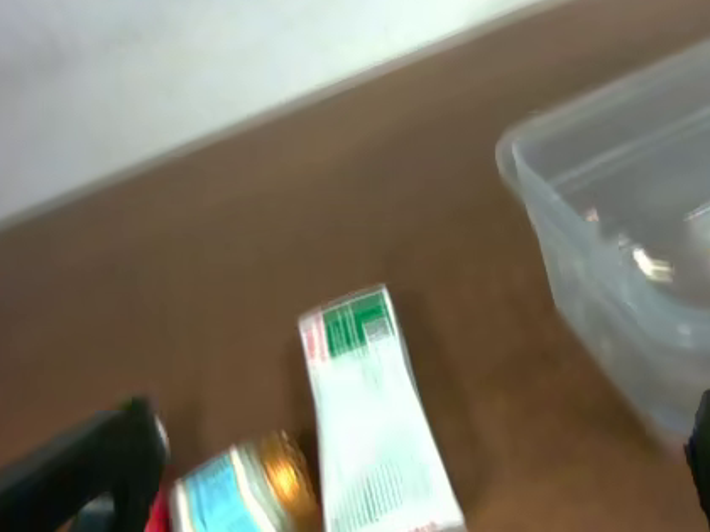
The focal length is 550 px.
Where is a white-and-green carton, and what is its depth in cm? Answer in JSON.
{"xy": [389, 495], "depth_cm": 20.8}
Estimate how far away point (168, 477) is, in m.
0.27
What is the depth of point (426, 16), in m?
0.58
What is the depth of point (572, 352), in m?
0.27
